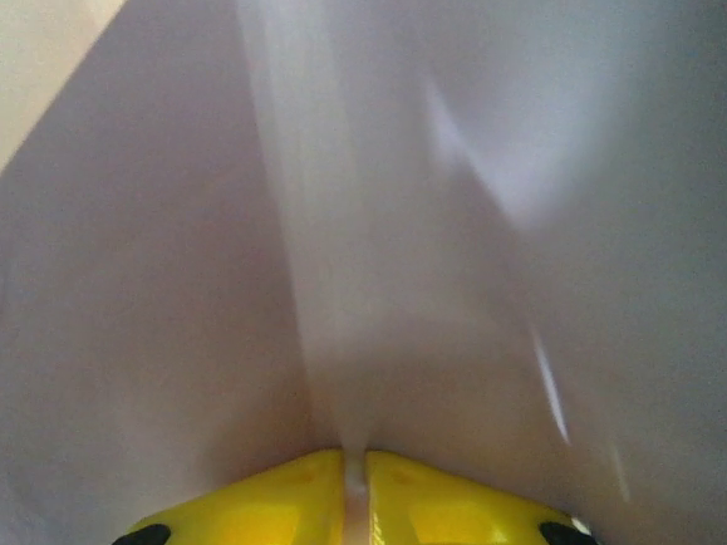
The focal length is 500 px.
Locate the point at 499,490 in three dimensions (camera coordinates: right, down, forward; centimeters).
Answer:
(2.0, 3.3, 7.3)

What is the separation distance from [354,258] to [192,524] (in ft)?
0.14

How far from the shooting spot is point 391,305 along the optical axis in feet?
0.25

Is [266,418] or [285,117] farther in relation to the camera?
[266,418]

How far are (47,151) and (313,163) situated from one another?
0.06 m

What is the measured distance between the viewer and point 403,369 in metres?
0.08

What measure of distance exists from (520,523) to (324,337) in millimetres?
42

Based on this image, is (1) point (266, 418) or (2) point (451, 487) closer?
(2) point (451, 487)

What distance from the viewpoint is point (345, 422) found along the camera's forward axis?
91 millimetres

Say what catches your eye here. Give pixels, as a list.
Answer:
- paper (457, 231)

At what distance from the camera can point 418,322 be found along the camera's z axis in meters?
0.07

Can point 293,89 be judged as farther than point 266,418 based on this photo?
No

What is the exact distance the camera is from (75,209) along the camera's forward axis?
0.324ft

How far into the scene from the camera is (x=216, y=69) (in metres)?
0.07

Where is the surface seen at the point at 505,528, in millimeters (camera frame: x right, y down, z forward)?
(19, 34, 64)

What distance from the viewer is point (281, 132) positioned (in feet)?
0.23

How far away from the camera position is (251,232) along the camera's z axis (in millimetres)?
85
